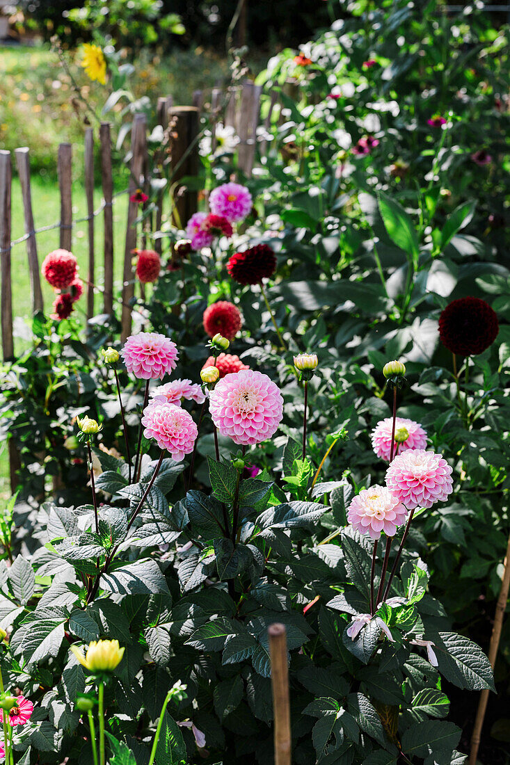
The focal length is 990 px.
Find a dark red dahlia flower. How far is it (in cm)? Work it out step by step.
Location: (468, 326)
Edges: (441, 341), (494, 311)
Size in pixels = sqrt((494 - 441)^2 + (341 - 311)^2) = 61 px
True size ≈ 8.9 cm
Depth = focal length * true size / size in pixels = 990 * 8.9 / 61 = 144.4 cm
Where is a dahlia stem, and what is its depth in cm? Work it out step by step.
Location: (124, 426)
Edges: (115, 369), (130, 481)
Size in pixels = sqrt((130 - 115)^2 + (481 - 369)^2) = 113 px
True size ≈ 16.0 cm
Depth = focal length * true size / size in pixels = 990 * 16.0 / 113 = 140.2 cm
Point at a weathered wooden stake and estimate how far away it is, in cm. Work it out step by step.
Location: (131, 218)
Edges: (124, 341), (139, 114)
Size in pixels = sqrt((139 - 124)^2 + (341 - 114)^2) = 227 px
True size ≈ 50.1 cm
Depth = focal length * true size / size in pixels = 990 * 50.1 / 227 = 218.5 cm
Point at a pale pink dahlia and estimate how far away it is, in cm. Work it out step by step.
Location: (246, 406)
Edges: (219, 382), (274, 432)
Size in pixels = sqrt((274 - 219)^2 + (432 - 382)^2) = 74 px
True size ≈ 9.2 cm
Depth = focal length * true size / size in pixels = 990 * 9.2 / 74 = 123.1 cm
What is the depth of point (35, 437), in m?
1.861
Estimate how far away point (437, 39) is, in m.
2.412
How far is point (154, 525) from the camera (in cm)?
130.4
